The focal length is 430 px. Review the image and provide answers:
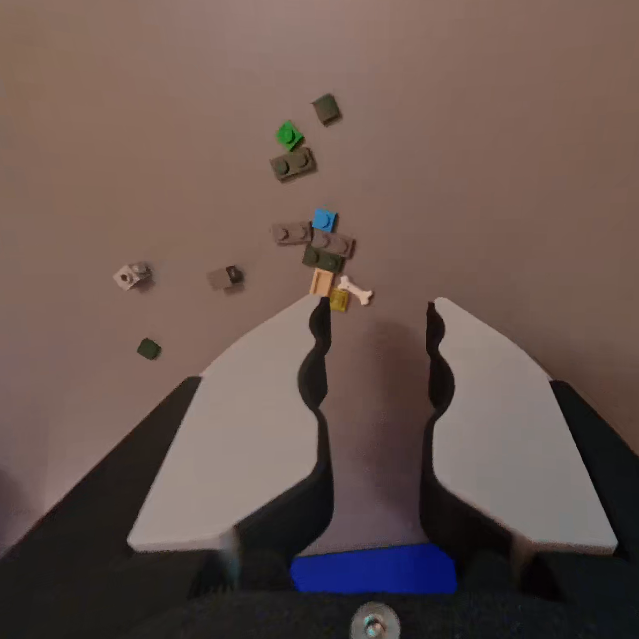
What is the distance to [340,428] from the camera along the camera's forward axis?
0.688 ft

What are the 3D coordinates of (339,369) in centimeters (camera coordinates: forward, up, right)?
(20.0, -2.3, 1.1)

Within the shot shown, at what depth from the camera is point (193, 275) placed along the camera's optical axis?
204 millimetres

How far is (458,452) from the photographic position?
7.3 cm

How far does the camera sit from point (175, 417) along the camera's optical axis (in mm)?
86

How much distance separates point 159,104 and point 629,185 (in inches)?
7.20

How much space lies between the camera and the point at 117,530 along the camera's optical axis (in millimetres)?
67

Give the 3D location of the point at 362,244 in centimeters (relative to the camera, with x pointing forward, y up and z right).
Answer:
(18.0, 3.1, 2.0)

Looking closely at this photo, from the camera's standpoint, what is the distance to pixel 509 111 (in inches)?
5.94

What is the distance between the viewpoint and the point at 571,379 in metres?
0.173

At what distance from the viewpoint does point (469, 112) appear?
0.154 meters

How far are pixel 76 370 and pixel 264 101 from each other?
0.526 feet

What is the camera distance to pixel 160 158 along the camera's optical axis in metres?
0.191

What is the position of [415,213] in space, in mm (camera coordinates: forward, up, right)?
(170, 42, 40)

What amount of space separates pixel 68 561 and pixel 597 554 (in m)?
0.073
